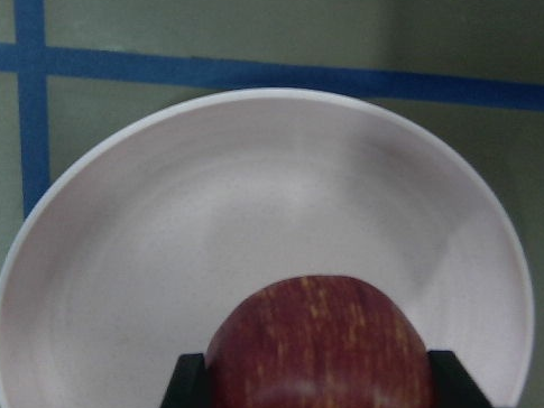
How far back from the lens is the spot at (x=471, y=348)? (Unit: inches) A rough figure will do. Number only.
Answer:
8
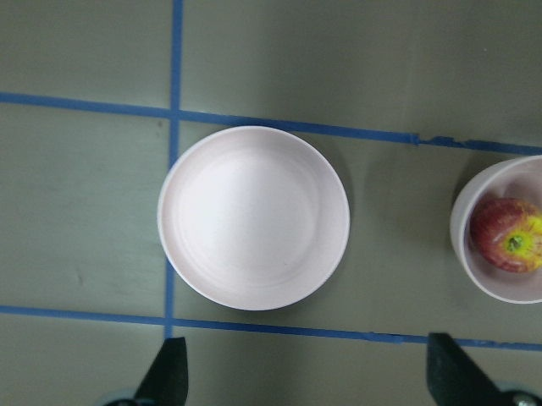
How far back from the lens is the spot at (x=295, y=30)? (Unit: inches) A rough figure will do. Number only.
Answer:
16
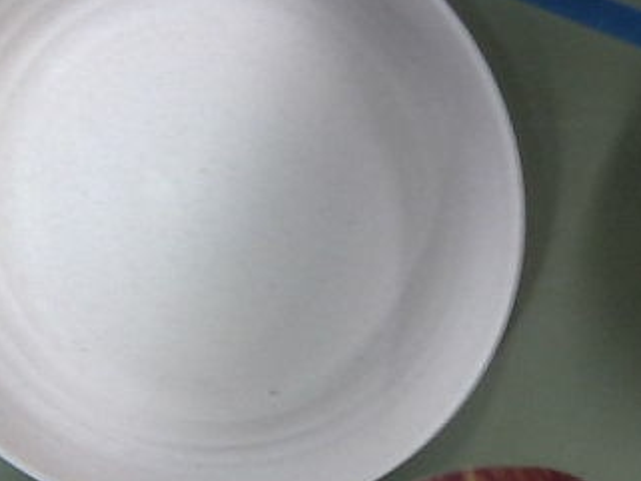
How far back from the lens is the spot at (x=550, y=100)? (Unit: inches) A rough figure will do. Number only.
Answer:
11
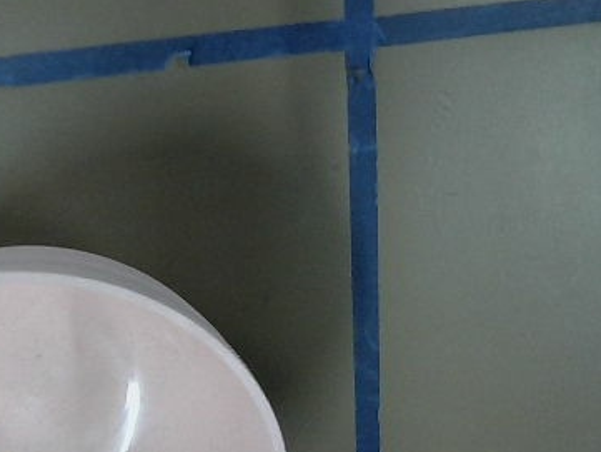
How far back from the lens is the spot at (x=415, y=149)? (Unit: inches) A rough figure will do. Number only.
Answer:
10
